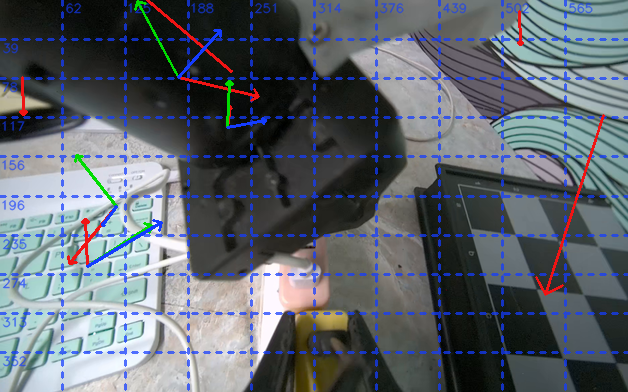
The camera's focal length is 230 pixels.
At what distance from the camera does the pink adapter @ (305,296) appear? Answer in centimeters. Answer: ~10.0 cm
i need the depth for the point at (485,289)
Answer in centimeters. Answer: ~15.7 cm
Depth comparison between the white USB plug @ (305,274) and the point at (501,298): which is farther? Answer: the point at (501,298)
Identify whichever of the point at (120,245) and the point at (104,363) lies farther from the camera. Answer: the point at (120,245)
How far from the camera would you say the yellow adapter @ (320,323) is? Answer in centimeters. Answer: ~8.3 cm
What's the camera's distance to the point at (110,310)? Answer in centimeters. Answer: ~15.4 cm
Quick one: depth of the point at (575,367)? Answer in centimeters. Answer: ~14.1 cm
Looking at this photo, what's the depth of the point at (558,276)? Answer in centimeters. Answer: ~17.1 cm
